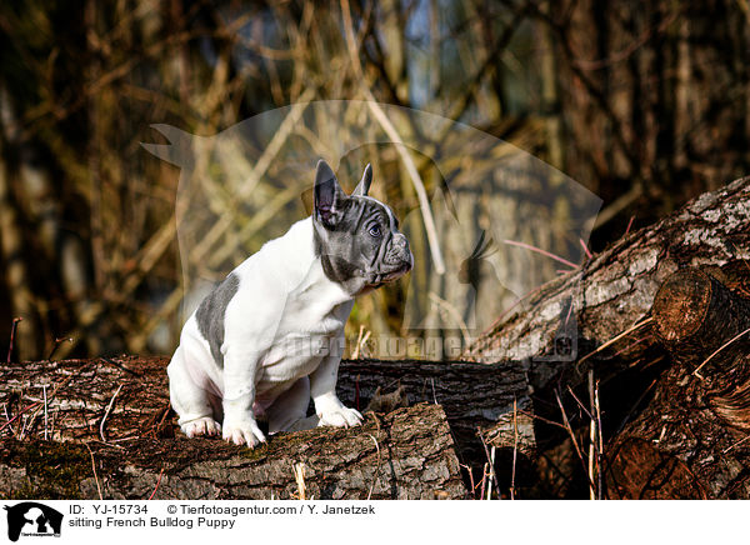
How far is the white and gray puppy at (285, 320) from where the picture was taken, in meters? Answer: 0.98 metres.
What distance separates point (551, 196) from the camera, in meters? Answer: 1.40 metres.
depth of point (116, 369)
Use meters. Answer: 1.22 metres.
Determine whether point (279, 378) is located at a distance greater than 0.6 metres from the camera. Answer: Yes.
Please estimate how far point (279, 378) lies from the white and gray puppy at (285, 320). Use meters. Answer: 0.07 metres.
